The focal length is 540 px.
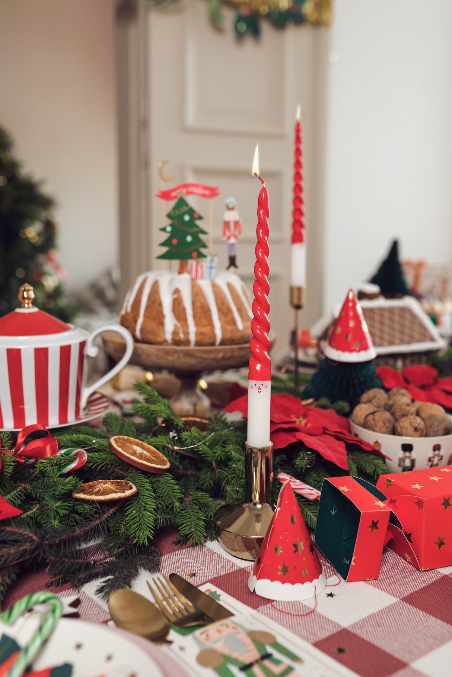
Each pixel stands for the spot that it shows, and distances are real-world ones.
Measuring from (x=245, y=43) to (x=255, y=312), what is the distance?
96.1 inches

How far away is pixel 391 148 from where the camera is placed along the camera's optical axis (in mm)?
3199

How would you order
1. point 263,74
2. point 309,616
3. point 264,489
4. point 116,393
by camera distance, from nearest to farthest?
point 309,616
point 264,489
point 116,393
point 263,74

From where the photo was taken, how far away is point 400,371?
1.06 m

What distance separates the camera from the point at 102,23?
4766 mm

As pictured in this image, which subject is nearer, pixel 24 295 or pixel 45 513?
pixel 45 513

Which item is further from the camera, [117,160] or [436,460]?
[117,160]

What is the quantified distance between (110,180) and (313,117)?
8.88 ft

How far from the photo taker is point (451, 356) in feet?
3.99

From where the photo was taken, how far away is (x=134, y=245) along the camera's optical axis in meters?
2.60

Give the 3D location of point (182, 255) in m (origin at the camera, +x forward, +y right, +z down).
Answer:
(0.98, -0.08, -0.15)

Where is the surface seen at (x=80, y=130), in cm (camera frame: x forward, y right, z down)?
(477, -127, -183)

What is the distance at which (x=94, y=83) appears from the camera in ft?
15.7

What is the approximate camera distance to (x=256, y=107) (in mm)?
2619

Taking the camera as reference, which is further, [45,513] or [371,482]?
[371,482]

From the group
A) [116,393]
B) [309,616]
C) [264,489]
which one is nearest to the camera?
[309,616]

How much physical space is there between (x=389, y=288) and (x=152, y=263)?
1294mm

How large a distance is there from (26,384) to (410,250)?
10.3 feet

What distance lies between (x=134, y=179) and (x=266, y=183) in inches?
26.0

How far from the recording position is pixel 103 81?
15.9 ft

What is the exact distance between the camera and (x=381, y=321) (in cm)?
113

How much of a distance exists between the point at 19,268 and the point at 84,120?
7.61ft

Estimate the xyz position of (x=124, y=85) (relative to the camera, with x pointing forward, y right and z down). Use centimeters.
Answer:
(255, -48, -119)
